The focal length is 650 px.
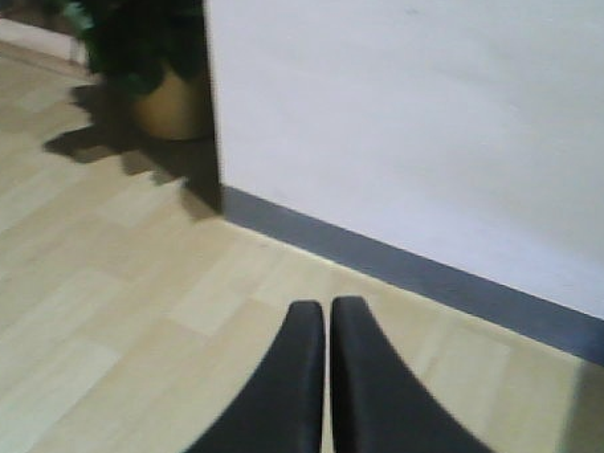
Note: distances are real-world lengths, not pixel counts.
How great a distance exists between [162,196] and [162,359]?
0.52 m

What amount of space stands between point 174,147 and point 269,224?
1.560 feet

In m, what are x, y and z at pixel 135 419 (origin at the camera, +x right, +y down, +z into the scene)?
(-0.285, 0.331, 1.175)

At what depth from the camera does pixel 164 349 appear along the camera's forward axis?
4.252ft

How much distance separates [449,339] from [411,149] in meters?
0.38

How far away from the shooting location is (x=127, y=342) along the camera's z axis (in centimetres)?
131.0

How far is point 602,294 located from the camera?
1181 mm

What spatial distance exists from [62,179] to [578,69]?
1.30 m

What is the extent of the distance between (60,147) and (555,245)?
1353mm

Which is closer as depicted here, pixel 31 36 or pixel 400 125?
pixel 400 125

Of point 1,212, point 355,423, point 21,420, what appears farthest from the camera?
point 1,212

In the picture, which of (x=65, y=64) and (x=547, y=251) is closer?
(x=547, y=251)

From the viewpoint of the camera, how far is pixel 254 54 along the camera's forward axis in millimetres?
1268

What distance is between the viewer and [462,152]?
1156mm

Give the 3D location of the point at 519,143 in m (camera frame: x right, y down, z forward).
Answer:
(0.367, -0.139, 1.089)

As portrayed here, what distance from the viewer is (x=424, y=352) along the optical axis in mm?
1267

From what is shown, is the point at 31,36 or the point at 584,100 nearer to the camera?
the point at 584,100

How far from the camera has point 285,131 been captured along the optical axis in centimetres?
134.2

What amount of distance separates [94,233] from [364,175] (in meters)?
0.68

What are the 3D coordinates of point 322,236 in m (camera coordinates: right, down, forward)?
(0.046, 0.022, 1.459)

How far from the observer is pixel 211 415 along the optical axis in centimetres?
117.5

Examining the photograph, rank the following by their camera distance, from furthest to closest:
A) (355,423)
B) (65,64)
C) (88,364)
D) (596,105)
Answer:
(65,64), (88,364), (596,105), (355,423)

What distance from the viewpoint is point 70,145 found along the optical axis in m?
1.88
